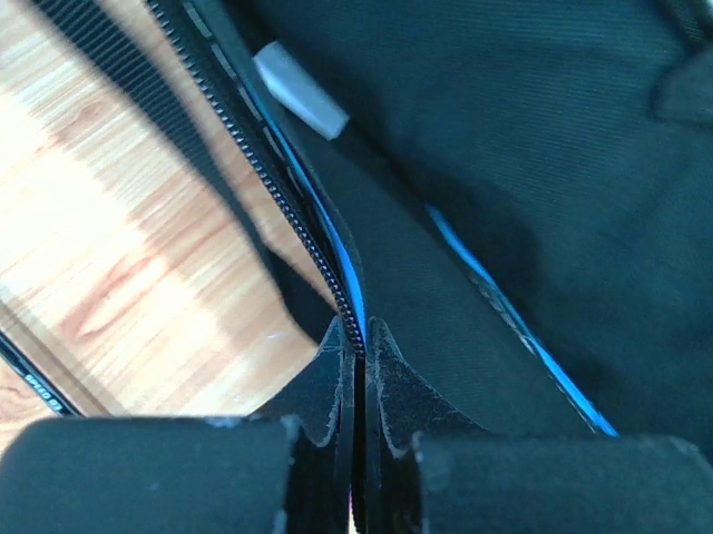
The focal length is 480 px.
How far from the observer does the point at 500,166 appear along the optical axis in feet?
0.602

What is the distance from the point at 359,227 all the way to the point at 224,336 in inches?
3.30

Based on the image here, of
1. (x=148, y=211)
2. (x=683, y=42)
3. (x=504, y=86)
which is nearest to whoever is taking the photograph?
(x=683, y=42)

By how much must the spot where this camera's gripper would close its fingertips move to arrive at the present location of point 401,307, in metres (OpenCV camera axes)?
(0.018, -0.001, 0.059)

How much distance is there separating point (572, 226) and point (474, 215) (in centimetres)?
4.0

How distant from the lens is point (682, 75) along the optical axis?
13.6cm

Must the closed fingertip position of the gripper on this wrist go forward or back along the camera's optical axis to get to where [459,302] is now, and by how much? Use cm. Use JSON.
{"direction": "forward", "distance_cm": 6.8}

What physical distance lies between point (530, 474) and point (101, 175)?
9.97 inches

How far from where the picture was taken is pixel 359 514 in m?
0.092

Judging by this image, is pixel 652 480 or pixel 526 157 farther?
pixel 526 157

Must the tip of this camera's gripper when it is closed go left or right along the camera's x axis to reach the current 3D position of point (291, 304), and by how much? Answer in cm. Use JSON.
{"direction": "left", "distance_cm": 3.3}

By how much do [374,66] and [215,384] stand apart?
0.516ft

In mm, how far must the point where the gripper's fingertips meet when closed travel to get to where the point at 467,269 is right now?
90

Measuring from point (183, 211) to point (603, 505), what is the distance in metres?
0.236

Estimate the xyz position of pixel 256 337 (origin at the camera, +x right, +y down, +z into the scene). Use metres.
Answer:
(-0.048, 0.034, 0.233)

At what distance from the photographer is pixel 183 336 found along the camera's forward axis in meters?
0.228

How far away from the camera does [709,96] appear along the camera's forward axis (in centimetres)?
13.3

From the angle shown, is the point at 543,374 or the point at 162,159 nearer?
the point at 543,374

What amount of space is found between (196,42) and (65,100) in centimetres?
14.5

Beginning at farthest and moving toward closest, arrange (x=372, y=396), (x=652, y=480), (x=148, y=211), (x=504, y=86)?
1. (x=148, y=211)
2. (x=504, y=86)
3. (x=372, y=396)
4. (x=652, y=480)

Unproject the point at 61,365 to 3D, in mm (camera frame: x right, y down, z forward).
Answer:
(-133, 45, 218)

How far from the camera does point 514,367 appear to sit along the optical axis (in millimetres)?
218

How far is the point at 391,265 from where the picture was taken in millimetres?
211

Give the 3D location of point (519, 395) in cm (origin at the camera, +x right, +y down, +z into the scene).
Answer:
(7.4, 5.8, 21.6)

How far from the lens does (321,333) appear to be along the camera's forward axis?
235 mm

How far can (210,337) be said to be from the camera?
230 mm

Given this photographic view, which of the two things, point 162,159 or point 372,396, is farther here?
point 162,159
